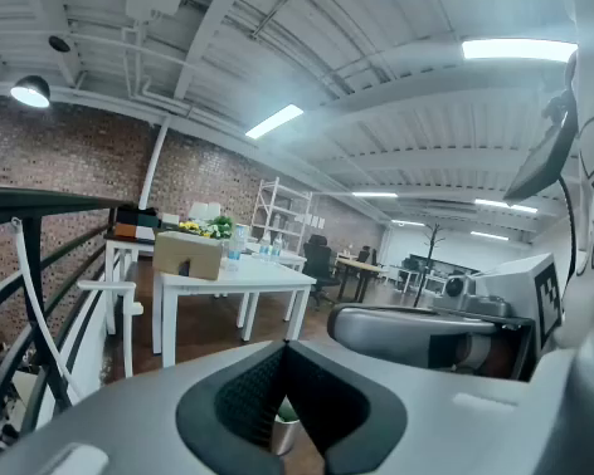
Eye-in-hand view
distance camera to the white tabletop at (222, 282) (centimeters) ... 68.7
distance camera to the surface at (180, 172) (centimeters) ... 293.9
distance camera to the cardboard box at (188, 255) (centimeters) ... 61.4
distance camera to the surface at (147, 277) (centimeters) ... 207.8
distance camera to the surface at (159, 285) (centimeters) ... 98.0
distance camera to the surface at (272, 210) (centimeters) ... 402.7
